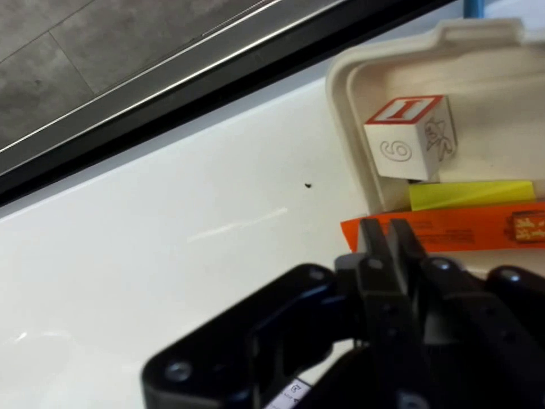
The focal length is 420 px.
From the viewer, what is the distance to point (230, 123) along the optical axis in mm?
249

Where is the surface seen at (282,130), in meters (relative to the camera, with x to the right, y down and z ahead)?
(0.006, -0.043, 0.243)

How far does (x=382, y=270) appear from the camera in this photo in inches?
4.82

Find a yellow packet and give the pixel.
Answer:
(470, 195)

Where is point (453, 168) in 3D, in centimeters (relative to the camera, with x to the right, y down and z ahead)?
(9.3, -1.8, 20.6)

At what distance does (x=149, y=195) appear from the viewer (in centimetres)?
29.7

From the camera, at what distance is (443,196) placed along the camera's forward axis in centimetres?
20.9

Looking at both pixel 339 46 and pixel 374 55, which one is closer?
pixel 374 55

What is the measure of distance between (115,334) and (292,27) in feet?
1.040

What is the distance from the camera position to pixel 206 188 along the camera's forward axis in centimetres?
28.2

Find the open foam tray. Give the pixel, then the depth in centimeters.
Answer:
(541, 128), 17.8 centimeters

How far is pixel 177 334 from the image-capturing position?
383mm

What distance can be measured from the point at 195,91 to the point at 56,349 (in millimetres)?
315

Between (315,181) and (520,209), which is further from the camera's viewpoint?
(315,181)

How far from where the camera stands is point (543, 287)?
0.108 meters

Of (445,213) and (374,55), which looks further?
(445,213)

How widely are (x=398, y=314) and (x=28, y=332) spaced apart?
446 millimetres

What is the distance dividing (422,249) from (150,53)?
1.196 m

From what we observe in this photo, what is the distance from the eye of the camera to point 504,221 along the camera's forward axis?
19.0 centimetres
